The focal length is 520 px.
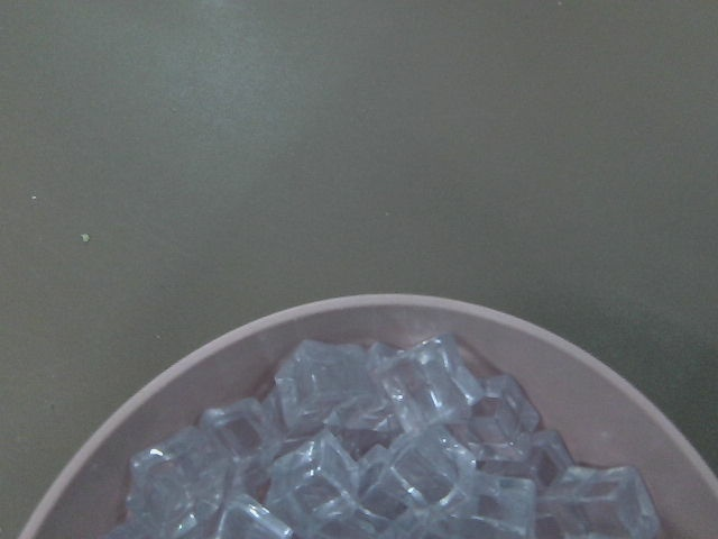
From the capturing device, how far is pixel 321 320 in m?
0.16

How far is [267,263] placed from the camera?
25.9 cm

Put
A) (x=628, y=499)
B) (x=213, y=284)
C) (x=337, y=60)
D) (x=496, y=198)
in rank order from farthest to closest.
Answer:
(x=337, y=60)
(x=496, y=198)
(x=213, y=284)
(x=628, y=499)

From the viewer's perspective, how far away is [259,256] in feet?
0.85

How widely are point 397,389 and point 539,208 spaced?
15.8cm

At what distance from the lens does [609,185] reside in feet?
0.96

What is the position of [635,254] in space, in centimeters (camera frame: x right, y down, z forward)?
(14.7, -1.0, 27.9)

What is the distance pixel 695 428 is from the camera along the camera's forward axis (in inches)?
9.84

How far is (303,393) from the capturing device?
0.17 metres

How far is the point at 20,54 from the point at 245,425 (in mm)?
252

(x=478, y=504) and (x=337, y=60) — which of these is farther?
(x=337, y=60)

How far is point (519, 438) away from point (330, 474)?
0.216ft

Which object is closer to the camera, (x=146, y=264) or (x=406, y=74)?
(x=146, y=264)

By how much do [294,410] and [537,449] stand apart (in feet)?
0.28

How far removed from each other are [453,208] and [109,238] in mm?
175

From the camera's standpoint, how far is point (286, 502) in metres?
0.17

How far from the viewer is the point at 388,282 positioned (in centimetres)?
26.1

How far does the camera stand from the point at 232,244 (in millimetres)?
260

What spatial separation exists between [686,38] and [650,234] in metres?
0.15

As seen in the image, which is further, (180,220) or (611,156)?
(611,156)

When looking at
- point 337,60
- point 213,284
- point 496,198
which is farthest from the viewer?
point 337,60

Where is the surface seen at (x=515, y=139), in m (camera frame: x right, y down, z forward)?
(0.088, -0.075, 0.296)

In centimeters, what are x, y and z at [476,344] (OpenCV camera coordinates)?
(3.8, 2.3, 16.9)
